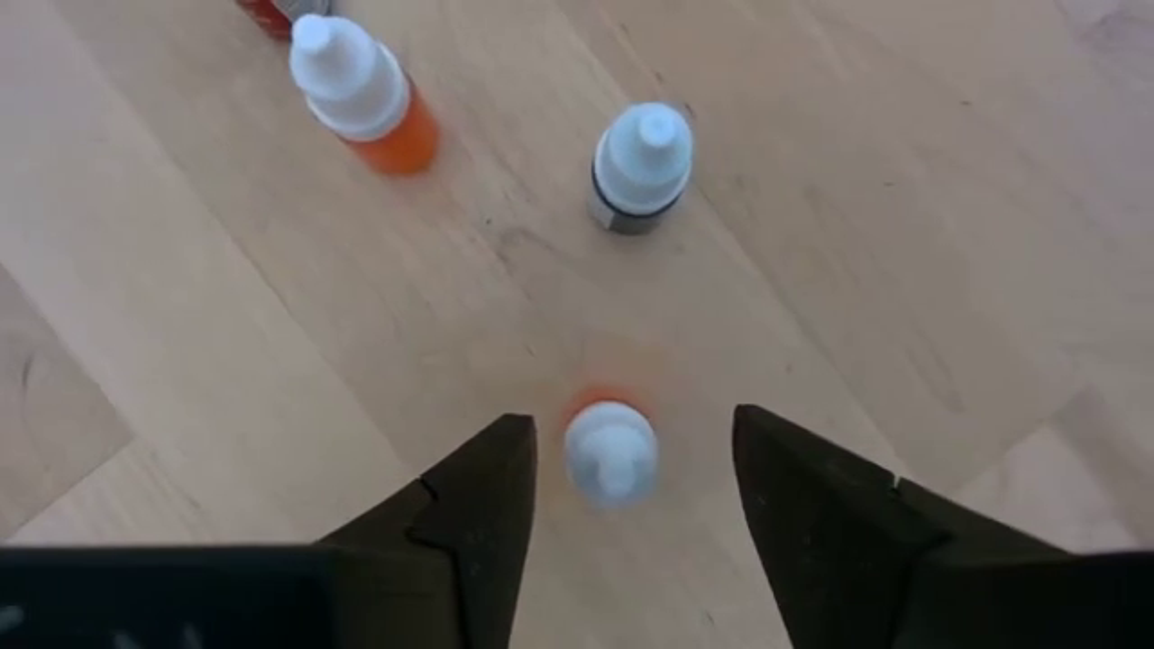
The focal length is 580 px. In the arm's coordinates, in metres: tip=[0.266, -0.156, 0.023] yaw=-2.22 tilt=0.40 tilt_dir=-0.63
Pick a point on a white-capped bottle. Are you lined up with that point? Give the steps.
White-capped bottle: pixel (610, 440)
Spot straight below the gripper: (635, 427)
Gap right in the picture ~ -0.005 m
Gap up in the picture ~ 0.000 m
Picture right, in the arm's axes = (cos(yaw), sin(yaw)) = (cos(-2.22), sin(-2.22)) = (-0.605, -0.797)
Picture up, in the arm's axes = (-sin(yaw), cos(yaw)) = (0.797, -0.605)
Move = gap right * picture right + gap up * picture up = -0.005 * (-0.605, -0.797) + 0.000 * (0.797, -0.605) = (0.003, 0.004) m
Goal = tip + move = (0.266, -0.156) + (0.003, 0.004) = (0.269, -0.152) m
Length of the move = sqrt(0.003**2 + 0.004**2) = 0.005 m
Lined up (within 0.02 m)? 0.005 < 0.02, so yes
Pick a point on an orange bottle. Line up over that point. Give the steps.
Orange bottle: pixel (363, 96)
Spot straight below the gripper: (635, 427)
Gap right in the picture ~ -0.046 m
Gap up in the picture ~ 0.058 m
Picture right, in the arm's axes = (cos(yaw), sin(yaw)) = (cos(-2.22), sin(-2.22)) = (-0.605, -0.797)
Picture up, in the arm's axes = (-sin(yaw), cos(yaw)) = (0.797, -0.605)
Move = gap right * picture right + gap up * picture up = -0.046 * (-0.605, -0.797) + 0.058 * (0.797, -0.605) = (0.074, 0.002) m
Goal = tip + move = (0.266, -0.156) + (0.074, 0.002) = (0.340, -0.154) m
Length of the move = sqrt(0.074**2 + 0.002**2) = 0.074 m
Lined up before moving (within 0.02 m)? 0.074 >= 0.02, so no
